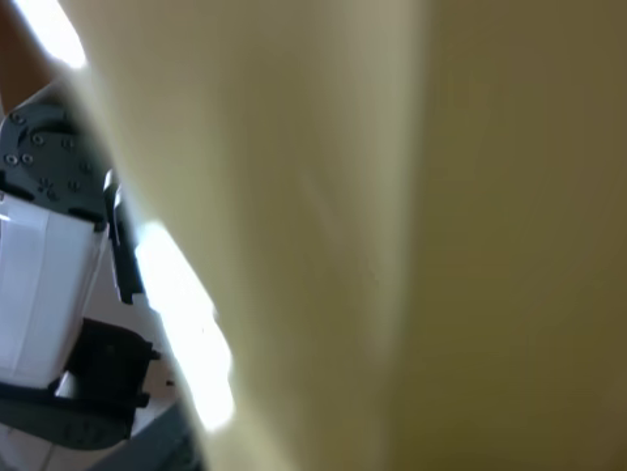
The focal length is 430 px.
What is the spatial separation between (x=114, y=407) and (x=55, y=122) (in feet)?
0.79

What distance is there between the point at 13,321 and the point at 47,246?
0.07 m

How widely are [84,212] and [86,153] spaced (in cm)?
3.9

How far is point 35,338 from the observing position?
30.3 centimetres

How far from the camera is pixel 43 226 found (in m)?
0.25

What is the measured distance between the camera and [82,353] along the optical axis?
36.4 centimetres

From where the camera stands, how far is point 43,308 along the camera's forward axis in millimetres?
289

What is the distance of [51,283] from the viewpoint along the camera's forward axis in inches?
10.93

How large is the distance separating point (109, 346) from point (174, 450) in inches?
14.04

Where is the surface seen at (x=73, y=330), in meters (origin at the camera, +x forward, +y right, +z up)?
(0.314, -0.172, -0.068)

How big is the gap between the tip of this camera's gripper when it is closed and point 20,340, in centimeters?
29.6

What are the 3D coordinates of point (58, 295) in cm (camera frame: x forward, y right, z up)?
(28.3, -16.5, -3.9)

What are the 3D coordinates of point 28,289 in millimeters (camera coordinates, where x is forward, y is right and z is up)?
(278, -181, -34)

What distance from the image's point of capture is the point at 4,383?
31.9 cm

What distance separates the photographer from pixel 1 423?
12.78 inches

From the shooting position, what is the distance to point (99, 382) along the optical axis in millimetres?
356

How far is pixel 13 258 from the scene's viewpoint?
0.861 feet

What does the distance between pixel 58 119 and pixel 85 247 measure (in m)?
0.08

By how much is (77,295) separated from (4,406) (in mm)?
111
